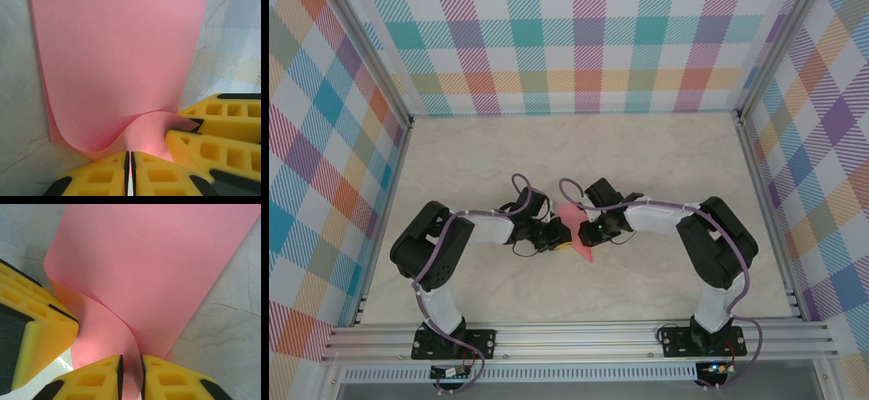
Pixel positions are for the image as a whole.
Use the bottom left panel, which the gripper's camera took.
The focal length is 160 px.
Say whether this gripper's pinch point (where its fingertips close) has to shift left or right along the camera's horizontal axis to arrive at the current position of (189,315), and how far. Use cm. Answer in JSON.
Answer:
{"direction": "right", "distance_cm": 3.0}

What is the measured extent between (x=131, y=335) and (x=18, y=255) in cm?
10.1

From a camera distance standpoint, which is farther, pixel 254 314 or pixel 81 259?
pixel 81 259

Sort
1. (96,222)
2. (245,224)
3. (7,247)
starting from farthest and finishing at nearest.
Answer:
(7,247)
(96,222)
(245,224)

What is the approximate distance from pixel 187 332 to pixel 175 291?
23 mm

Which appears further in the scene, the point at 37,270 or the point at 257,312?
the point at 37,270

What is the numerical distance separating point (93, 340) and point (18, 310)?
0.048 m

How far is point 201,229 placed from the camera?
0.247 feet

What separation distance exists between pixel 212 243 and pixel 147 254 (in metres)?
0.031

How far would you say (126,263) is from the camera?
9.0cm

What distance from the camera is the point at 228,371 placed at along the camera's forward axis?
80 millimetres

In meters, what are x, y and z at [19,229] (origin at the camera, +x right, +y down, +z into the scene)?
(-0.078, -0.052, 0.113)

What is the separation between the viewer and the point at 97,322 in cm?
9.9

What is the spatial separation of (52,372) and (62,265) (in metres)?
0.081

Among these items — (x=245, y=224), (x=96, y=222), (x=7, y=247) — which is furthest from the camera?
(x=7, y=247)

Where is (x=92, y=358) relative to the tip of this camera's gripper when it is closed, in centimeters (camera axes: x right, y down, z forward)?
(-2.5, 0.1, 1.1)

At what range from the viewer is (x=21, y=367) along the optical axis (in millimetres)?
69

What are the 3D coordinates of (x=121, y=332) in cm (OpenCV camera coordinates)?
(-0.4, 1.8, 9.5)

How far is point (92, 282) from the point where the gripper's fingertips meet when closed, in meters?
0.053

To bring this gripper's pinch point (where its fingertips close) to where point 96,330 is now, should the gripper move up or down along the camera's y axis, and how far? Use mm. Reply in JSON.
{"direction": "up", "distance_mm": 17}

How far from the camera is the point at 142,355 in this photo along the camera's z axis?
0.283ft

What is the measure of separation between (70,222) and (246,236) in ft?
0.311

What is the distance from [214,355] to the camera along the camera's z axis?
8.1 cm

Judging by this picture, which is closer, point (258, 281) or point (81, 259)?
point (258, 281)

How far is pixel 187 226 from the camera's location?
77 mm

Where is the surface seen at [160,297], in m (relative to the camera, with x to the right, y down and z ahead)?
(0.017, -0.003, 0.086)

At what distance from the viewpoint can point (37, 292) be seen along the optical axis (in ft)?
0.320
